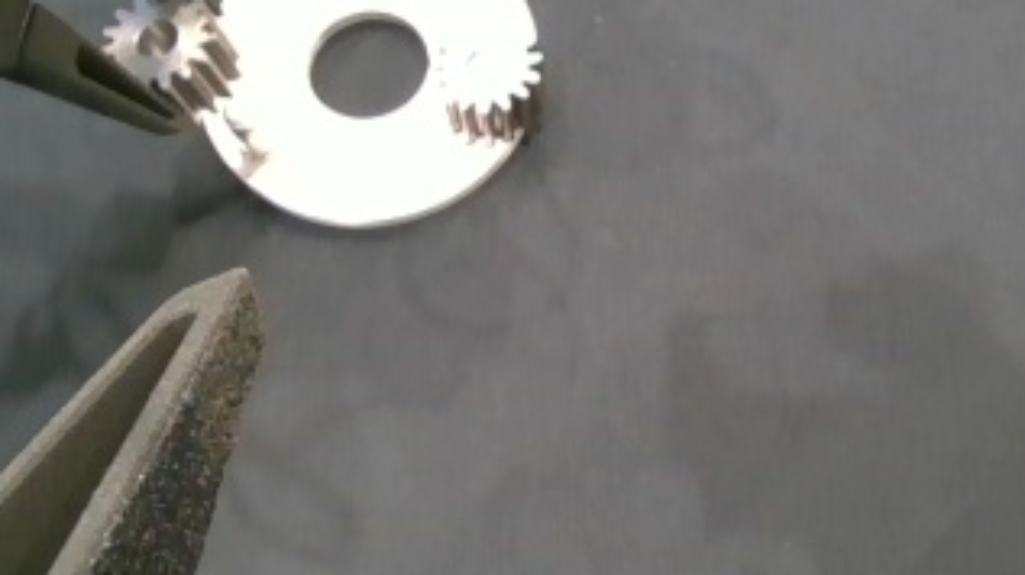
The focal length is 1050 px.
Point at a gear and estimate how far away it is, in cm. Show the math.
Pixel: (169, 43)
Edges: (149, 86), (203, 5)
Size in the image = √((203 − 149)² + (86 − 5)²) = 97 px
True size ≈ 3.4 cm
Distance from the camera = focal length × true size ÷ size in the image = 1050 × 3.4 ÷ 97 = 36.8 cm
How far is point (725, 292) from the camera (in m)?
0.401
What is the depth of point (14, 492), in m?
0.088
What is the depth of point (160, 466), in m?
0.096
